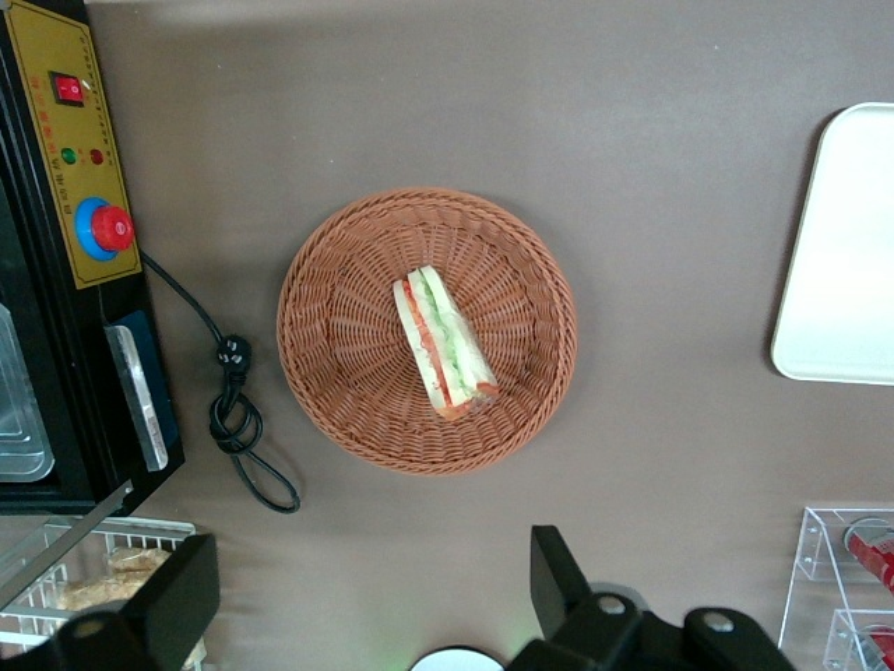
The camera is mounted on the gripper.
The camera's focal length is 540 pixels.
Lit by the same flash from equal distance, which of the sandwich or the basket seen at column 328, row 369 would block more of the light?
the basket

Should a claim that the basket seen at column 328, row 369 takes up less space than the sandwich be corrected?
yes

